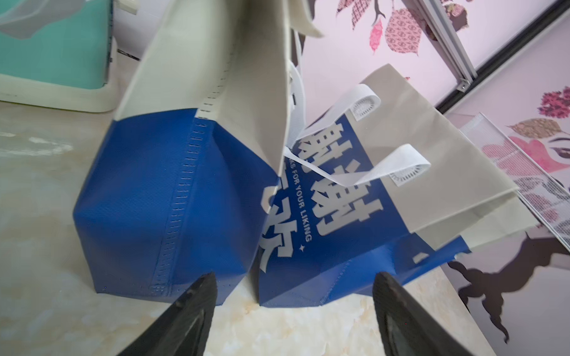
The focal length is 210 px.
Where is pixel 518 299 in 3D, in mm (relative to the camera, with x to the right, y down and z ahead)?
(639, 312, 564)

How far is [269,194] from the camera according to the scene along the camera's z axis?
12.3 centimetres

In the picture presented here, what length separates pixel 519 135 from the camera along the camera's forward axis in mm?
588

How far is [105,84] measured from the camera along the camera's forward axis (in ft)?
0.894

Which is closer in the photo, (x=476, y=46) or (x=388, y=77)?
(x=388, y=77)

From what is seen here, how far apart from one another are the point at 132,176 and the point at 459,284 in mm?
906

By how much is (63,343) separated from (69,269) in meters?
0.051

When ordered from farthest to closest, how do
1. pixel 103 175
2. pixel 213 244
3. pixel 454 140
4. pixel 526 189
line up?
pixel 526 189 → pixel 454 140 → pixel 213 244 → pixel 103 175

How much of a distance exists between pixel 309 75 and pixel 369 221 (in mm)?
468

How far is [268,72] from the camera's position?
83 mm

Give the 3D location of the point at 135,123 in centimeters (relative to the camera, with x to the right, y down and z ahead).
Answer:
(-6.6, -2.3, 9.5)

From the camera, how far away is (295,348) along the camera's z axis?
0.258 meters

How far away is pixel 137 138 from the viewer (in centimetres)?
10.0

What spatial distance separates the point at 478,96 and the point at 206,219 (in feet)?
3.095

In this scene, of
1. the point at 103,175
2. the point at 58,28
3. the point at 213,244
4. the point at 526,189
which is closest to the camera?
the point at 103,175

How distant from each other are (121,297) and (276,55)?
0.235 meters

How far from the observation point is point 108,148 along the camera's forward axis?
9.9cm

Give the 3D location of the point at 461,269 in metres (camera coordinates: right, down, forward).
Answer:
(0.569, 0.275, 0.668)

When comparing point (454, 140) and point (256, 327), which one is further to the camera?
point (256, 327)

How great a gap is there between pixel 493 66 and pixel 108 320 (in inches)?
41.15

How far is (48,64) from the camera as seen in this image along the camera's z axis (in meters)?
0.220

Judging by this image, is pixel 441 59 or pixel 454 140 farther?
pixel 441 59

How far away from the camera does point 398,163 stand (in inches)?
6.95
